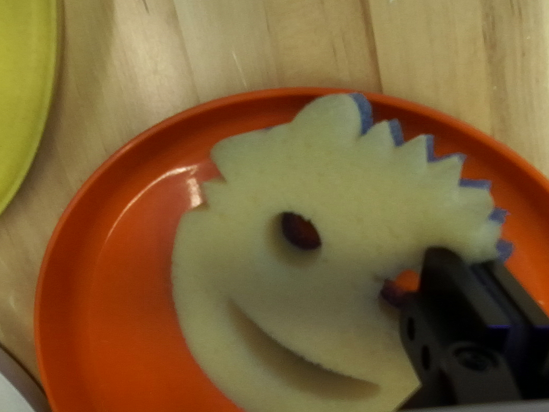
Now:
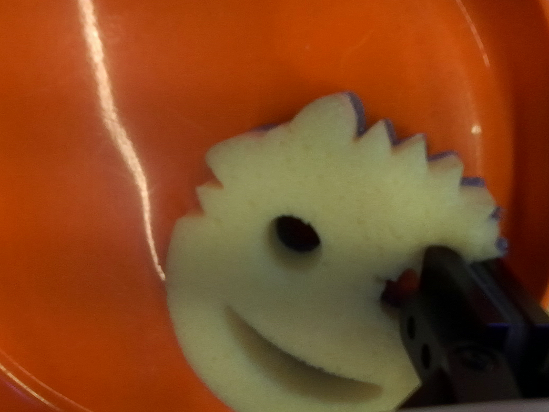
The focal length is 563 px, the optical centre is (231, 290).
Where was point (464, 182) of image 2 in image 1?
moved
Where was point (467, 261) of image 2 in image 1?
on the gripper
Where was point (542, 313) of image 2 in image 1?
on the gripper
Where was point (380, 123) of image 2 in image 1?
moved
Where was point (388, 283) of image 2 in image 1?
moved
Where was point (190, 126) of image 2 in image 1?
hidden
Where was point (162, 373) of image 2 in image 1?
out of view
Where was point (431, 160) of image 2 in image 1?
moved
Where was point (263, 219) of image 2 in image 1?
moved
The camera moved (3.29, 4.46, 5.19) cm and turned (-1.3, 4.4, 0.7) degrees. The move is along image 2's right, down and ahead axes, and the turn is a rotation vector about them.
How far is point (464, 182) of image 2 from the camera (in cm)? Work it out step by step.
Match in image 1: it moved, so can't triangulate
Estimated depth ≈ 14.7 cm
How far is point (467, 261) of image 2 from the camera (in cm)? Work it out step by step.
Match in image 1: it moves with the camera, so can't triangulate
Estimated depth ≈ 14.4 cm
